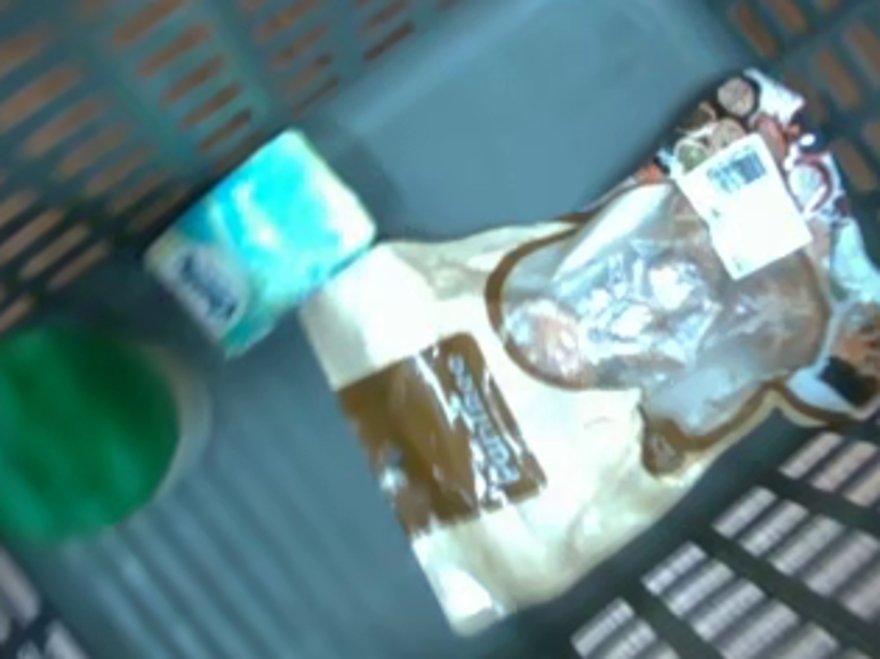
### Suppose the image were accidentally flipped left-to-right. On which side of centre would the green lid then be, right or left?
right

### Were the green lid exchanged with an item placed at the very middle of the picture, in which direction, left or right, would the green lid be carried?
right

